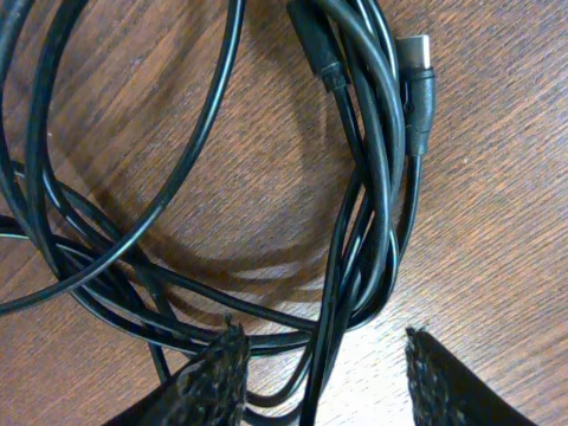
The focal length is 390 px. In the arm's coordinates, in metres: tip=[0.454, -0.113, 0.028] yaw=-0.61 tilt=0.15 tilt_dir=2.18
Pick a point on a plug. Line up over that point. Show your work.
Plug: pixel (412, 46)
Going straight down, the gripper lands at: (331, 349)
Gap right in the picture ≈ 0.015 m
Gap up in the picture ≈ 0.070 m
Picture right, in the arm's axes = (cos(yaw), sin(yaw)) = (cos(-0.61), sin(-0.61)) = (0.820, -0.573)
Picture up, in the arm's axes = (-sin(yaw), cos(yaw)) = (0.573, 0.820)
Move = gap right × picture right + gap up × picture up = 0.015 × (0.820, -0.573) + 0.070 × (0.573, 0.820) = (0.052, 0.049) m
Target = tip + move = (0.454, -0.113) + (0.052, 0.049) = (0.506, -0.064) m
Distance to move = √(0.052² + 0.049²) = 0.071 m
Lined up before the move (within 0.02 m)? 0.071 ≥ 0.02, so no
